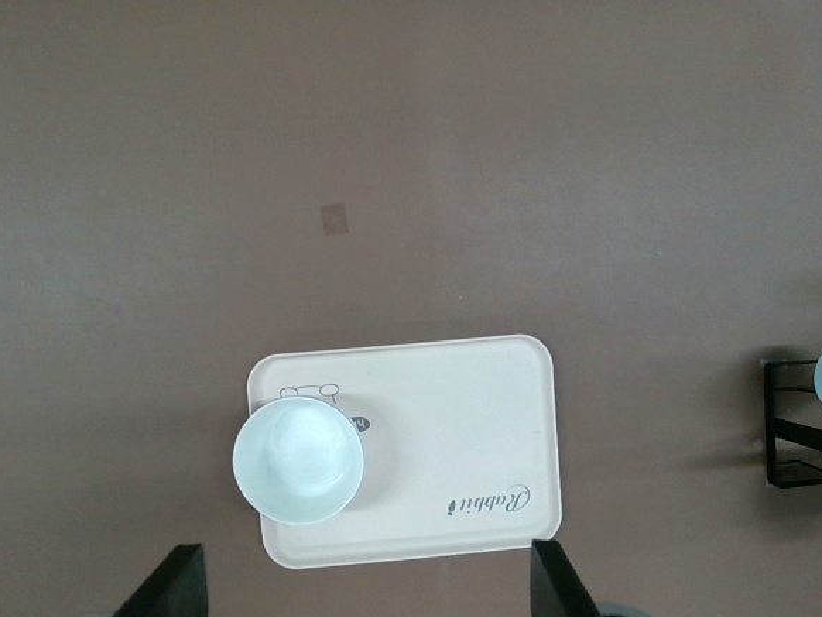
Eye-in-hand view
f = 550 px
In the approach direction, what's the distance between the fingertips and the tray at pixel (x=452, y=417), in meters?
0.391 m

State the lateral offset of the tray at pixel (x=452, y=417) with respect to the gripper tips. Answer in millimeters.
Right: 58 mm

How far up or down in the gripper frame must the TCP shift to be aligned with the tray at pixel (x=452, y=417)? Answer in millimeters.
Down: 46 mm

